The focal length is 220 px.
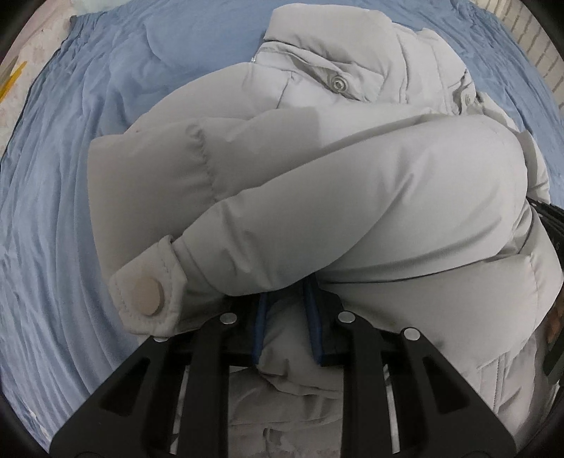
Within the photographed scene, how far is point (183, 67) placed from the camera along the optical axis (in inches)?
8.54

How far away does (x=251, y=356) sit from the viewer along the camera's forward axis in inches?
2.46

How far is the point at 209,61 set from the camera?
0.22 m

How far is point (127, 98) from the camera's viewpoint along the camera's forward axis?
206 millimetres

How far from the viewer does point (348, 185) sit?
85 millimetres

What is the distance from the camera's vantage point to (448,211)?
0.10 meters

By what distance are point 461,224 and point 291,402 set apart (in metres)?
0.13

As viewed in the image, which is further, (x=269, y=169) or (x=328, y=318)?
(x=269, y=169)

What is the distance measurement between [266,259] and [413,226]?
74 millimetres

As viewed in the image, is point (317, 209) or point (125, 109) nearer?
point (317, 209)

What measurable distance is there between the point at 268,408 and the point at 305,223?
0.311ft

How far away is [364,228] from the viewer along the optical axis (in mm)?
88

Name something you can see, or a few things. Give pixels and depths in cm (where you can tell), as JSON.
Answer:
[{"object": "blue bedsheet", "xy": [53, 211]}, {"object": "metal snap", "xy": [340, 83]}, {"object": "pale grey puffer jacket", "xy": [352, 194], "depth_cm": 8.5}, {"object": "round beige button", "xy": [148, 296]}]

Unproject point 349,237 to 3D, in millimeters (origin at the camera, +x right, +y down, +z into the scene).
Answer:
(26, 4, 88)

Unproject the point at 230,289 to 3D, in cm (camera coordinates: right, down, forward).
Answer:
(-2.2, 2.4, 8.1)

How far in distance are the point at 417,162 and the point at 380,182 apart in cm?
2.5

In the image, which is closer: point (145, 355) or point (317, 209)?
point (145, 355)

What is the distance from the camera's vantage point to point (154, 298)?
0.218 feet
